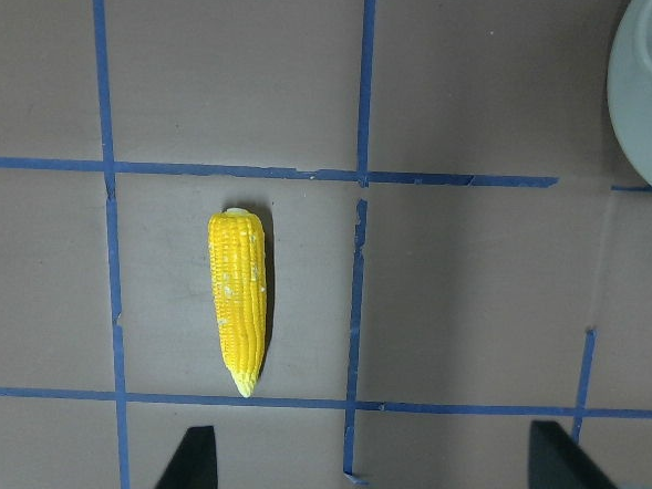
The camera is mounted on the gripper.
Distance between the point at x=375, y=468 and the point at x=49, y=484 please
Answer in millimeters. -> 363
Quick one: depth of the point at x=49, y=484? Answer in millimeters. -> 566
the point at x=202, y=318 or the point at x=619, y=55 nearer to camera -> point at x=619, y=55
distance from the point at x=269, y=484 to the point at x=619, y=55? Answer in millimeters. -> 542
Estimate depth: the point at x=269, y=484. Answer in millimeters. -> 562
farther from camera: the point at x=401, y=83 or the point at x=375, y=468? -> point at x=375, y=468
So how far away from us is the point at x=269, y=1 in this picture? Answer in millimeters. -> 453
